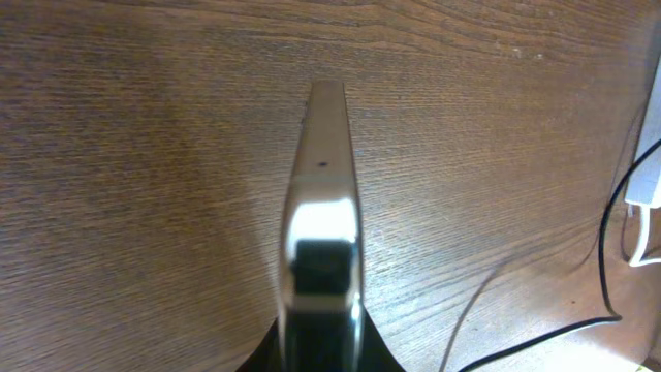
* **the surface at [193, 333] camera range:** 14 cm
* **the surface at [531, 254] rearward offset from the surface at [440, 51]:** 11 cm
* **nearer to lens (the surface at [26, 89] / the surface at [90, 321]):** The surface at [26, 89]
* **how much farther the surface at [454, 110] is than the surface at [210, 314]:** 5 cm
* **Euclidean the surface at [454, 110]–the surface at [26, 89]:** 19 cm
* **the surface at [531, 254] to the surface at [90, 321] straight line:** 31 cm
